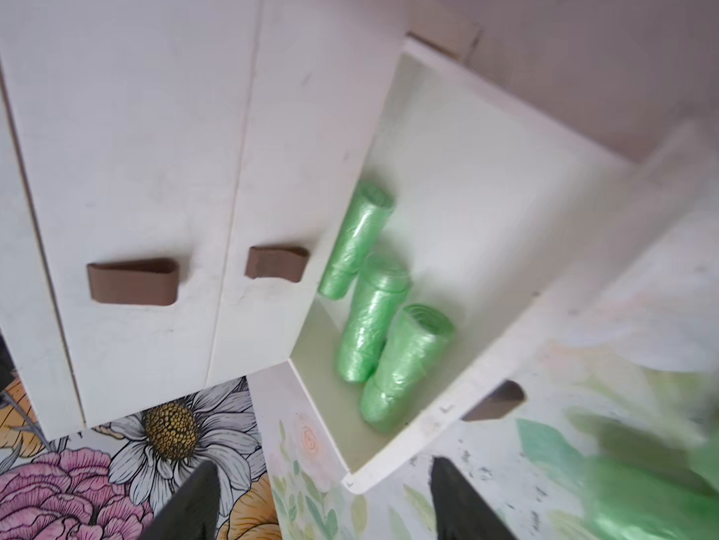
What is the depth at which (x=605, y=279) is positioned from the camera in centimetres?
12.5

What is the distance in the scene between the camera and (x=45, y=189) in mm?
106

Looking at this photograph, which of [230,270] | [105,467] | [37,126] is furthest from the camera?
[105,467]

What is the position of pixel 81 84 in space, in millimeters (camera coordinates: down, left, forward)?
(-55, 89, 98)

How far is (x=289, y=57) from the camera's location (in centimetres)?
13.5

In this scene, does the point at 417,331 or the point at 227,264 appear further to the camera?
the point at 417,331

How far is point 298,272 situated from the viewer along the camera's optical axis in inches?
8.16

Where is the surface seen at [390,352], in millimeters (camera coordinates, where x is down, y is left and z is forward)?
(57, -22, 244)

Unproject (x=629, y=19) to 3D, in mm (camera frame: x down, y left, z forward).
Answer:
(-107, -123, 172)

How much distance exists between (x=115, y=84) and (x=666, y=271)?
0.791ft

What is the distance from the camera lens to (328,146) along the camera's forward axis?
173 millimetres

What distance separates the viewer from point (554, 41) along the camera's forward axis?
0.633 ft

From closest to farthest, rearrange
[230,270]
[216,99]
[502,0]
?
[216,99], [230,270], [502,0]

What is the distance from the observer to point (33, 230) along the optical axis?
0.360 feet

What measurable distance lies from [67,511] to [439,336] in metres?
0.598

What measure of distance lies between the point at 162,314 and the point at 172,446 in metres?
0.505

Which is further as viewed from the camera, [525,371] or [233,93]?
[525,371]

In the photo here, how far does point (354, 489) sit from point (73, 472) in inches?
19.47

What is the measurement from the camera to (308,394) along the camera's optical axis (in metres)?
0.276

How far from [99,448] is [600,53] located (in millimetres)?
708

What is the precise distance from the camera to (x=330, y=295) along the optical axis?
302 millimetres

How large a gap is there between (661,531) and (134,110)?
0.902ft

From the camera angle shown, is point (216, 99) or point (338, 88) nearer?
point (216, 99)
